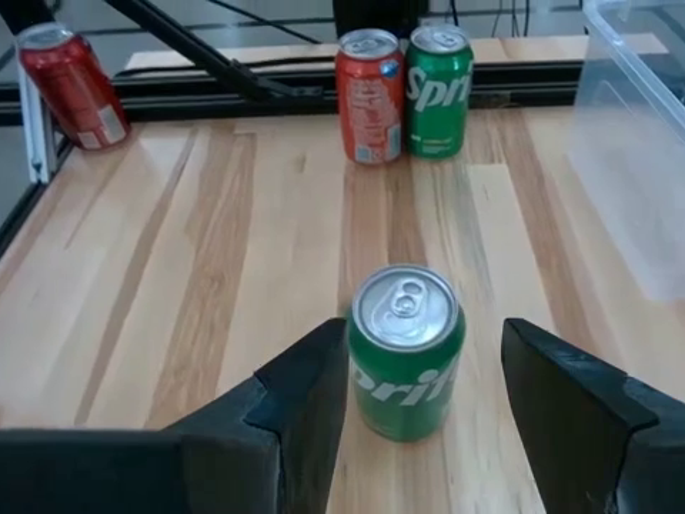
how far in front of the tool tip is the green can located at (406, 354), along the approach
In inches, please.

3.9 inches

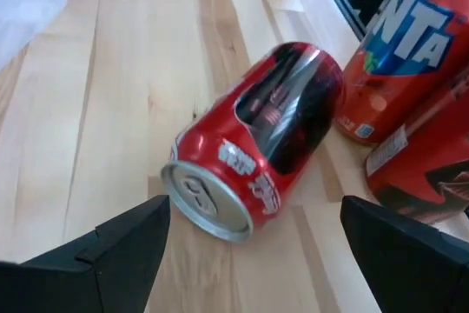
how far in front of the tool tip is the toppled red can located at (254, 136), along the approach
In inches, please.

1.2 inches

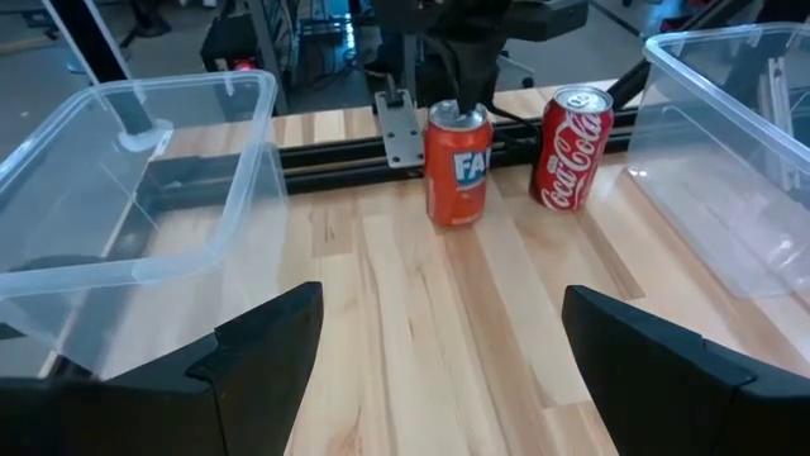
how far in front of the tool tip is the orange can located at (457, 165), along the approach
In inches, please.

11.4 inches

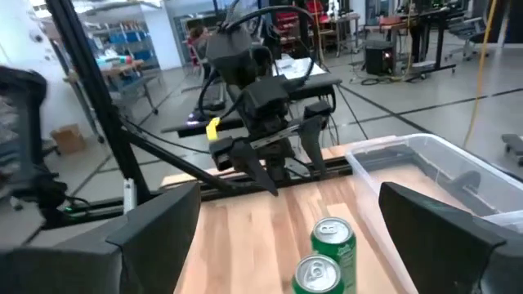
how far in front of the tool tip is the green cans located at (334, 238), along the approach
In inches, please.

8.1 inches

